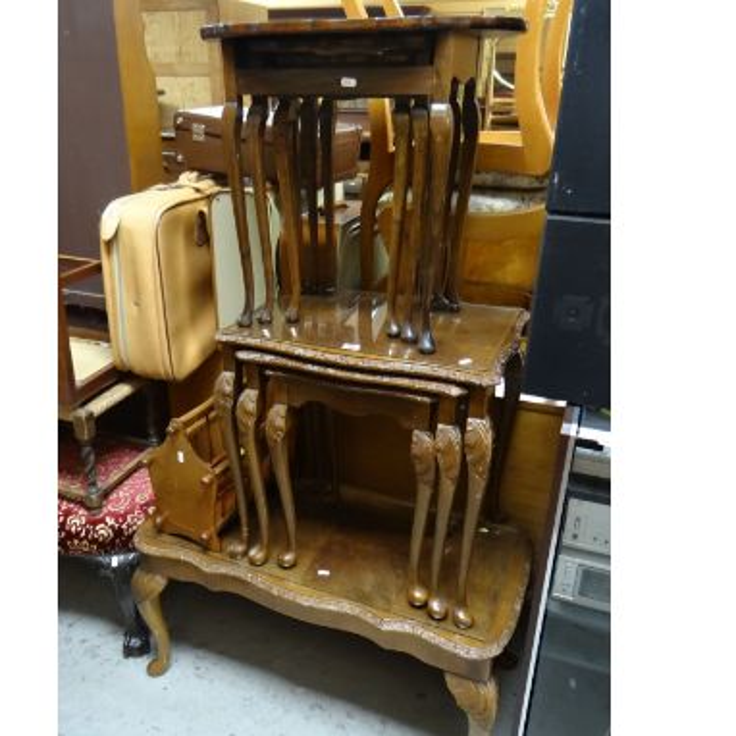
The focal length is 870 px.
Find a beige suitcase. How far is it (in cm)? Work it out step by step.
Location: (160, 278)
Edge pixels: (158, 378), (160, 185)
Size in pixels = sqrt((160 - 158)**2 + (378 - 185)**2) = 193 px
Actual size ~ 42.9 cm
Distance from the camera = focal length * actual size / size in pixels = 870 * 42.9 / 193 = 193.4 cm
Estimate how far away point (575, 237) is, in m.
1.251
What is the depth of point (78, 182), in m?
2.218
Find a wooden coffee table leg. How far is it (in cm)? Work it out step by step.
Location: (434, 214)
Edge pixels: (424, 353), (444, 103)
Size in pixels = sqrt((444 - 424)**2 + (353 - 103)**2) = 251 px
Actual size ~ 44.3 cm
Distance from the camera = focal length * actual size / size in pixels = 870 * 44.3 / 251 = 153.5 cm
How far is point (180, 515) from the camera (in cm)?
190.8
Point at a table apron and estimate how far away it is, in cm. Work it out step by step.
Location: (338, 81)
Edge pixels: (236, 83), (434, 81)
Size in pixels = sqrt((434 - 236)**2 + (83 - 81)**2) = 198 px
Actual size ~ 34.8 cm
Distance from the camera = focal length * actual size / size in pixels = 870 * 34.8 / 198 = 152.9 cm
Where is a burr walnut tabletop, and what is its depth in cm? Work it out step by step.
Location: (359, 586)
Edge pixels: (143, 559), (517, 605)
Size in pixels = sqrt((517 - 143)**2 + (605 - 559)**2) = 377 px
Actual size ~ 78.6 cm
Distance from the camera = focal length * actual size / size in pixels = 870 * 78.6 / 377 = 181.4 cm
